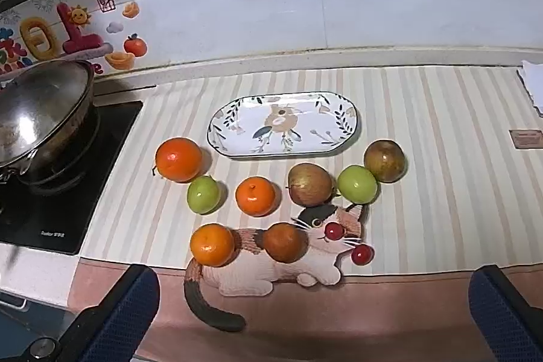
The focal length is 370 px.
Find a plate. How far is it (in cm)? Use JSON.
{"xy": [314, 122], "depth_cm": 69.3}
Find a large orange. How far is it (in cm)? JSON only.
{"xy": [213, 242], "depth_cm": 50.2}
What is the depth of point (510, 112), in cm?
67.0
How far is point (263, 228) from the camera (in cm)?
56.5
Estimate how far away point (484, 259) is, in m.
0.487
